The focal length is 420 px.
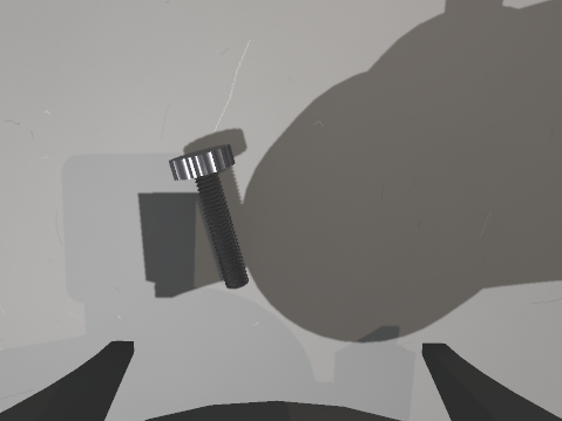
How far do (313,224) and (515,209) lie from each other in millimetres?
67

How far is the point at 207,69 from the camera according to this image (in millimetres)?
129

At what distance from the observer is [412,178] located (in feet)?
0.46

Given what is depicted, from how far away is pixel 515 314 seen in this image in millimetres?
153

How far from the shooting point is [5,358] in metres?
0.15

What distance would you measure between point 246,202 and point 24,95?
78 mm

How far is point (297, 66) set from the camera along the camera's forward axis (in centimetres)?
13.0

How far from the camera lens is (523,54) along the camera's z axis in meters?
0.13

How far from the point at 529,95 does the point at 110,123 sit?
0.13 metres

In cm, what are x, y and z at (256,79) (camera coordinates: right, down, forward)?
(-0.8, -4.1, 13.0)

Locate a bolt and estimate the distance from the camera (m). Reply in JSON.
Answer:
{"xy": [215, 206], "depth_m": 0.127}

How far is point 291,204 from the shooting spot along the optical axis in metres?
0.14

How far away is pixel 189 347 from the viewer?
0.15m

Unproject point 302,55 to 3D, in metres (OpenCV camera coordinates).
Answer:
(0.006, -0.047, 0.129)
